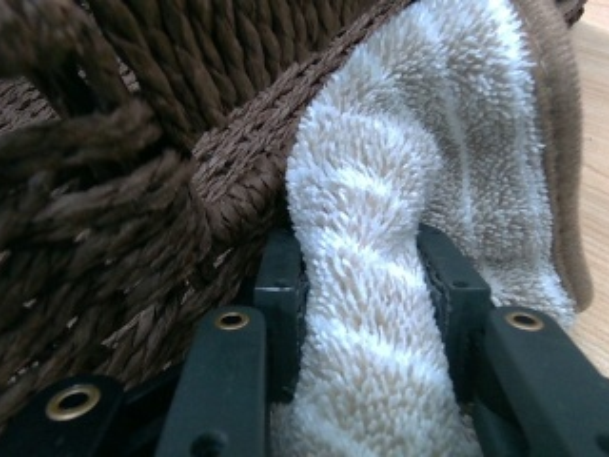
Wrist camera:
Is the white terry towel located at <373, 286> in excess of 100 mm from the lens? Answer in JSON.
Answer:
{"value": false}
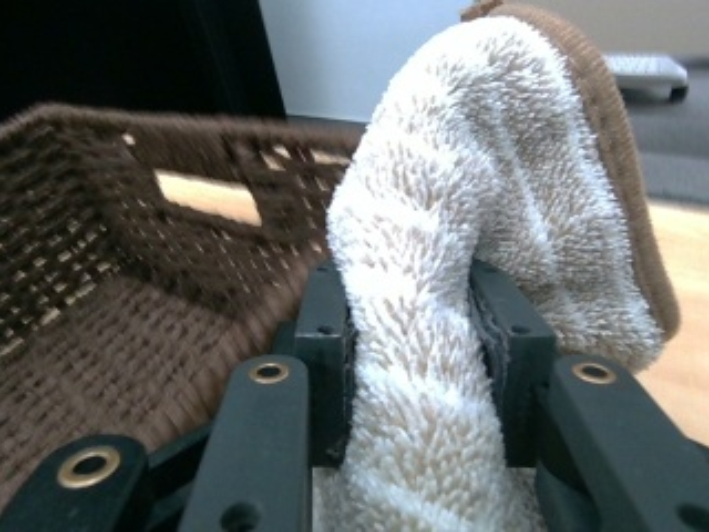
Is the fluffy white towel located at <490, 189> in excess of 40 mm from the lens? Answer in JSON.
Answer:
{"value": true}
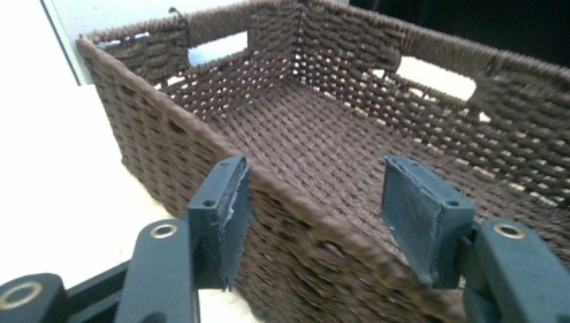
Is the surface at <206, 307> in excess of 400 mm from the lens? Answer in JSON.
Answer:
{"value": false}
